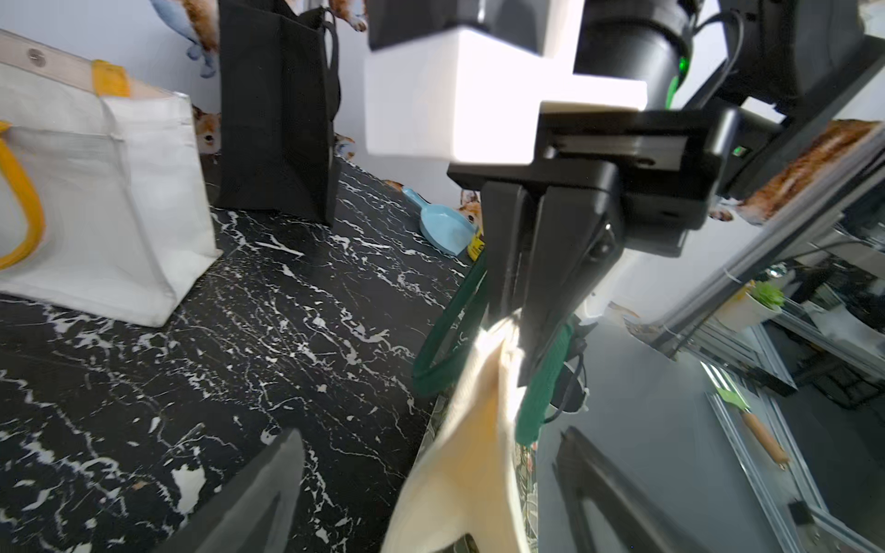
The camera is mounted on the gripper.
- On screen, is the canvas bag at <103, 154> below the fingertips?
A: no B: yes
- A: no
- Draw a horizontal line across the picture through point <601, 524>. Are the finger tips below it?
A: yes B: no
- B: no
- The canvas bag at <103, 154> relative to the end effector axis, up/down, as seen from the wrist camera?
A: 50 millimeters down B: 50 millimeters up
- B: 50 millimeters up
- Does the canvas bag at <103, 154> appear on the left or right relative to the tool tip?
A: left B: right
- A: left
